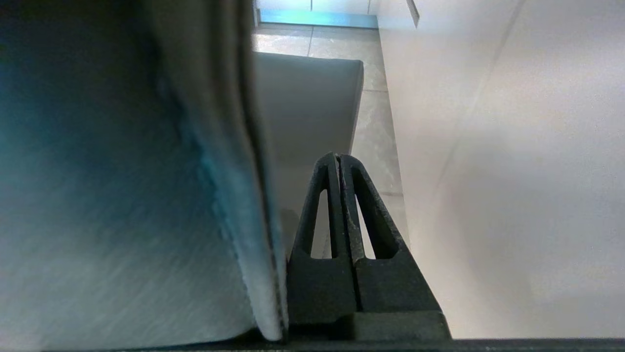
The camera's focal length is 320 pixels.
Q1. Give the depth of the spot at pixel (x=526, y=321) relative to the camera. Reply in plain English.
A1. The estimated depth of the spot at pixel (x=526, y=321) from the camera is 37.8 cm.

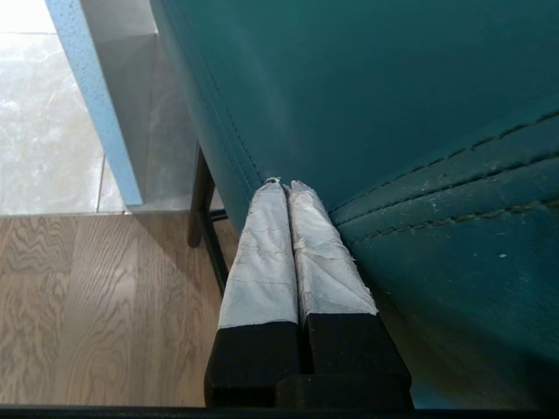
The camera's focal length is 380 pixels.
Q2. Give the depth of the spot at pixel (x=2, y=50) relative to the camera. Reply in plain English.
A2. The estimated depth of the spot at pixel (x=2, y=50) from the camera is 104.3 cm.

